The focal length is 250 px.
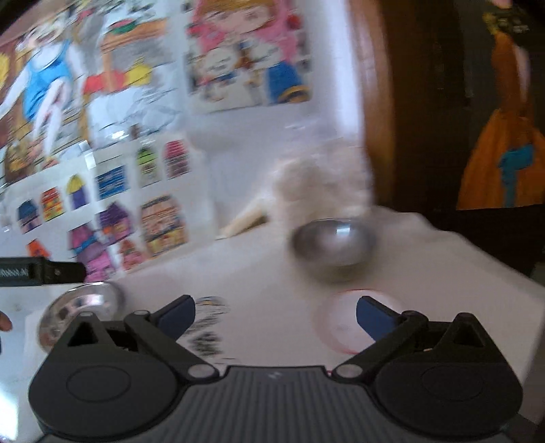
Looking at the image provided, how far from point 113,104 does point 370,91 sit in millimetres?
484

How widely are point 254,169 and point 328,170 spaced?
0.164 meters

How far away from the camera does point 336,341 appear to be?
0.253 meters

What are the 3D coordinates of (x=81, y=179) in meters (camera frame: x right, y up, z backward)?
(-0.306, 0.091, -0.303)

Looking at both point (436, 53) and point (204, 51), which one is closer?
point (204, 51)

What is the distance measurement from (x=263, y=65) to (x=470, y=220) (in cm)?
78.9

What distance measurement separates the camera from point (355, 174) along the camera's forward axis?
1.287 feet

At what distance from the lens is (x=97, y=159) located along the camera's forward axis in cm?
30.9

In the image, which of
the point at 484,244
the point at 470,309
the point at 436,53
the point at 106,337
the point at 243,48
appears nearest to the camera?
the point at 106,337

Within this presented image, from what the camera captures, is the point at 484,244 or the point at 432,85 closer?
the point at 432,85

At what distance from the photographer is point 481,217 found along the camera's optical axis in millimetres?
668

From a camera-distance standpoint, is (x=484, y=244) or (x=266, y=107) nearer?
(x=266, y=107)

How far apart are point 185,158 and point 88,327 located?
0.380m

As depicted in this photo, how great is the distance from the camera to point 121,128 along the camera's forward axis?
1.036 ft

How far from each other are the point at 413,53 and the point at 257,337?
665mm

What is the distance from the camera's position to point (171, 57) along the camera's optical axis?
0.311m

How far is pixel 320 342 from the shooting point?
0.257 m

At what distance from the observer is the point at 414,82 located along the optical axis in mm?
445

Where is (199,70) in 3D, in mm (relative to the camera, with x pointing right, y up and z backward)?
(-130, 283, -346)

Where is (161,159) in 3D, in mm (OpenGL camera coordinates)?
(-188, 127, -374)

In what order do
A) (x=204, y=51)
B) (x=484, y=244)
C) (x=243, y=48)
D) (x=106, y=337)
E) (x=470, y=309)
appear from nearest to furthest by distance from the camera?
(x=106, y=337) → (x=470, y=309) → (x=204, y=51) → (x=243, y=48) → (x=484, y=244)

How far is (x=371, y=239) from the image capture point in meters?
0.335

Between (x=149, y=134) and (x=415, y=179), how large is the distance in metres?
0.597
